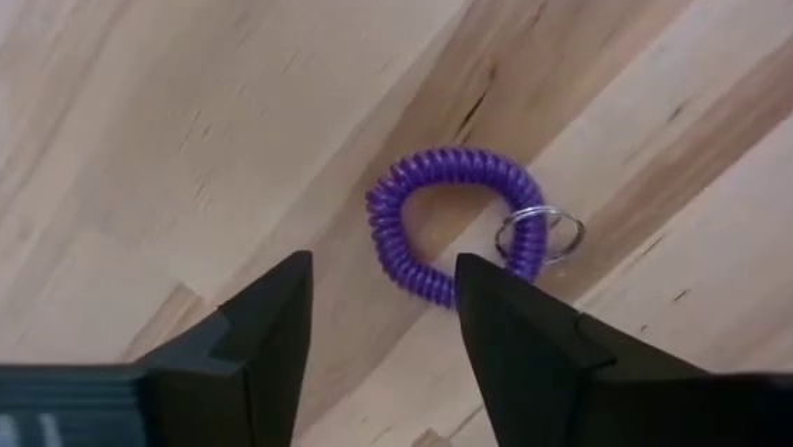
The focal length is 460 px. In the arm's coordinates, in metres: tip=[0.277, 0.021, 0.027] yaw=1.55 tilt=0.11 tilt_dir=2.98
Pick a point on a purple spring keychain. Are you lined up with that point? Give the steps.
Purple spring keychain: pixel (450, 165)
Where the gripper would land: (386, 249)
Gap right in the image ≈ 0.016 m
Gap up in the image ≈ 0.024 m
Image right, in the arm's axes = (cos(yaw), sin(yaw)) = (cos(1.55), sin(1.55)) = (0.021, 1.000)
Image up, in the arm's axes = (-sin(yaw), cos(yaw)) = (-1.000, 0.021)
Move = gap right · image right + gap up · image up = 0.016 · (0.021, 1.000) + 0.024 · (-1.000, 0.021) = (-0.024, 0.017) m
New position = tip + move = (0.277, 0.021) + (-0.024, 0.017) = (0.253, 0.038) m
Distance to move = √((-0.024)² + 0.017²) = 0.029 m
Lined up (within 0.02 m)? 0.029 ≥ 0.02, so no
